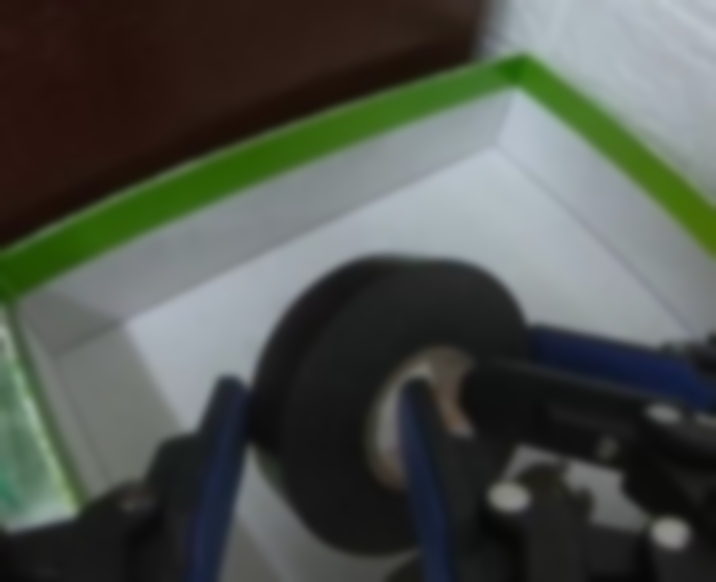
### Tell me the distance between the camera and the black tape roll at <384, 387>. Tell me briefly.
Its depth is about 115 mm.

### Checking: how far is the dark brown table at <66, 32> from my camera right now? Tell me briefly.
Maybe 123 mm.

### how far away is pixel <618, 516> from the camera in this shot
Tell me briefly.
Approximately 193 mm.

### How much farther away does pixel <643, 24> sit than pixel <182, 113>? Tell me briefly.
Looks like 30 mm.

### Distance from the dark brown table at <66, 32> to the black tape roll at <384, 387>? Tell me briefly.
roughly 127 mm

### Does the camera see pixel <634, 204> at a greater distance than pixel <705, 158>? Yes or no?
yes

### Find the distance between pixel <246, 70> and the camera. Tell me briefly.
Estimated at 178 mm.

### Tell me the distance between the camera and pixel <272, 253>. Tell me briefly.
I'd estimate 242 mm.

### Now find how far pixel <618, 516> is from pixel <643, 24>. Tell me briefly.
My estimate is 215 mm.

